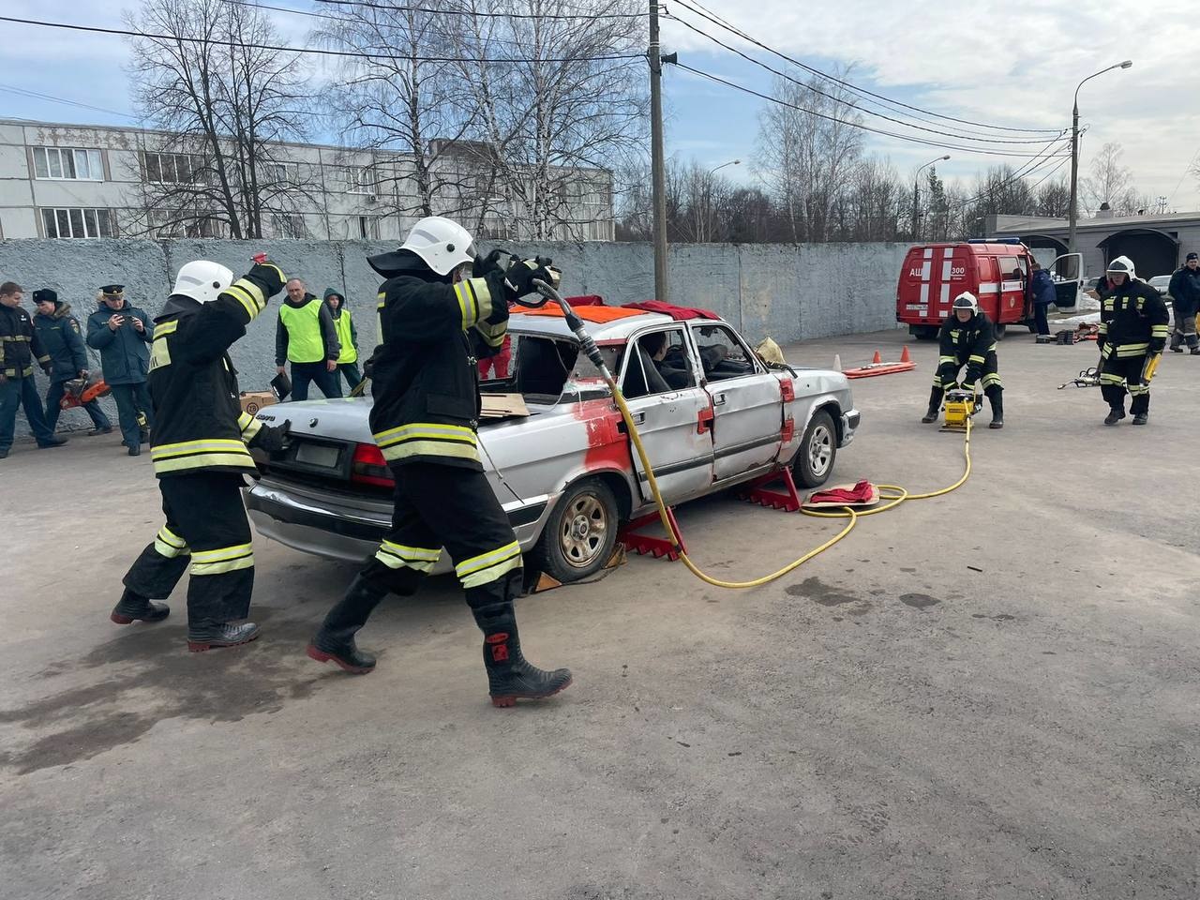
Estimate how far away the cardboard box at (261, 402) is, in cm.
791.6
